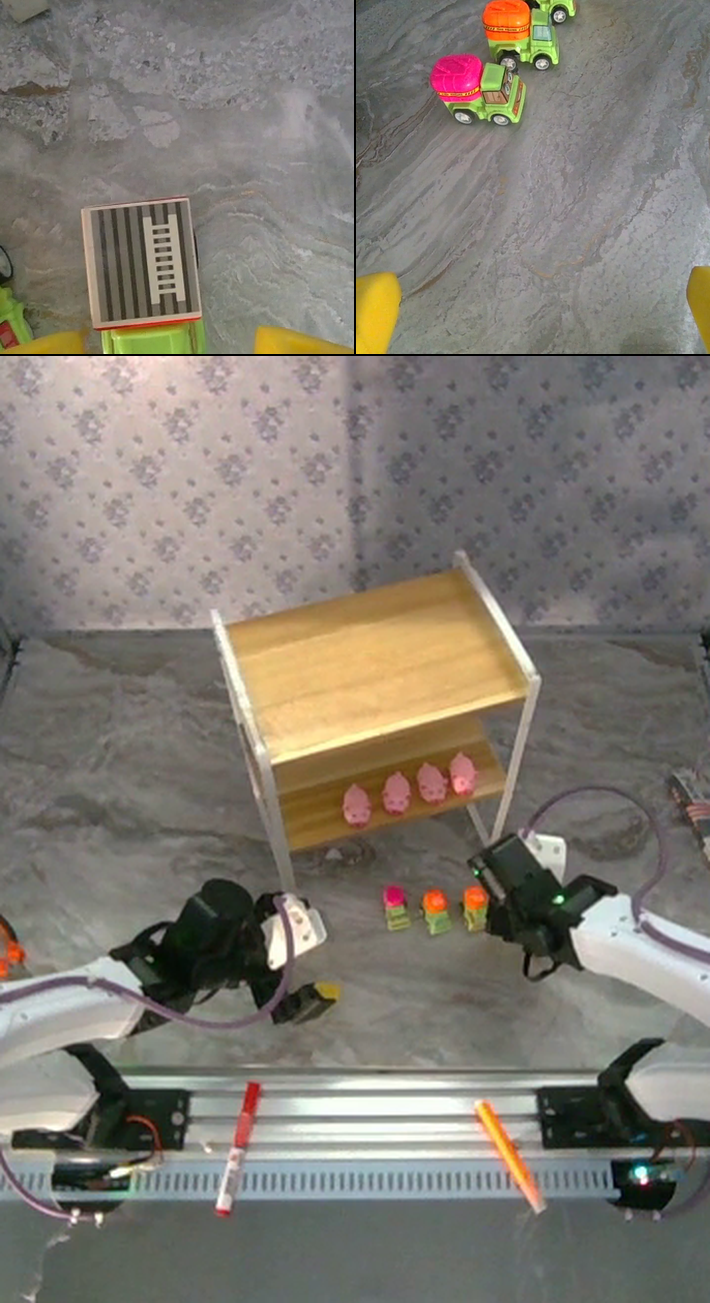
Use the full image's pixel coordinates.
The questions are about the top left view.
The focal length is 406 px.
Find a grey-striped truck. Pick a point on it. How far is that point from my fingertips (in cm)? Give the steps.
Where the fingertips would meet: at (169, 348), depth: about 9.3 cm
Grey-striped truck: at (141, 278), depth: about 9.4 cm
Ahead = object depth - fingertip depth = 9.4 - 9.3 = 0.1 cm
Right of the fingertips: about -0.7 cm
Down from the fingertips: about -1.6 cm
Straight-line distance = sqrt(ahead^2 + right^2 + down^2) = sqrt(0.1^2 + (-0.7)^2 + (-1.6)^2) = 1.7 cm
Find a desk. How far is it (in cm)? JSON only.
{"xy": [329, 153], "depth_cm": 13.3}
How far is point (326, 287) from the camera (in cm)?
13.0
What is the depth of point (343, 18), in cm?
13.7
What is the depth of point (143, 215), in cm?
9.5
